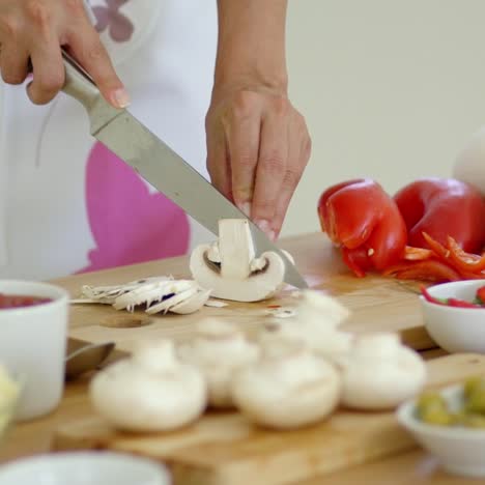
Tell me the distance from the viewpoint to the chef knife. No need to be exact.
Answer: The chef knife sits about 117 cm away.
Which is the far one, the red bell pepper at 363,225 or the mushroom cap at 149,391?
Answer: The red bell pepper, I'd say.
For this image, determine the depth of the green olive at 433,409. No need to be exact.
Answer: Somewhere near 84 cm.
